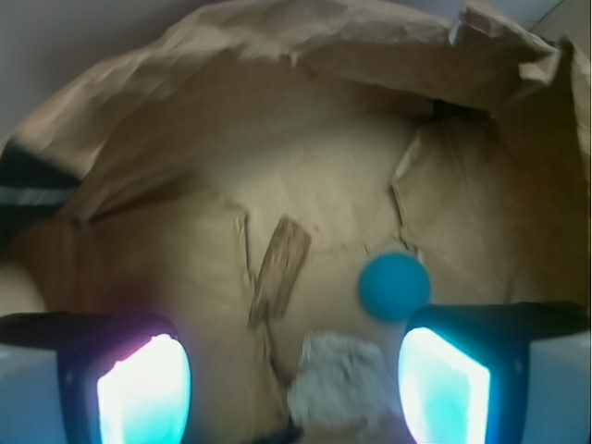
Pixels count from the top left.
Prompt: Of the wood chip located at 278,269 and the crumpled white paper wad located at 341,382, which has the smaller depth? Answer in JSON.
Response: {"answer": "crumpled white paper wad"}

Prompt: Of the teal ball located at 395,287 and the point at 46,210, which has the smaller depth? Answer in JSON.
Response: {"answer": "point at 46,210"}

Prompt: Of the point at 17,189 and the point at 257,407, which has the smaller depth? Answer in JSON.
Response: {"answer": "point at 17,189"}

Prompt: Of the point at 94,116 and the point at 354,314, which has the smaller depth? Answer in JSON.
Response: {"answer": "point at 94,116"}

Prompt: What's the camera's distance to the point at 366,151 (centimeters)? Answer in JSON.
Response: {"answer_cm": 19.8}

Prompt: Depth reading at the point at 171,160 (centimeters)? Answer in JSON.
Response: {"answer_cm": 18.1}

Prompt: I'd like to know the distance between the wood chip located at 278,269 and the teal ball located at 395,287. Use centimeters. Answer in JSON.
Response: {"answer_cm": 6.7}

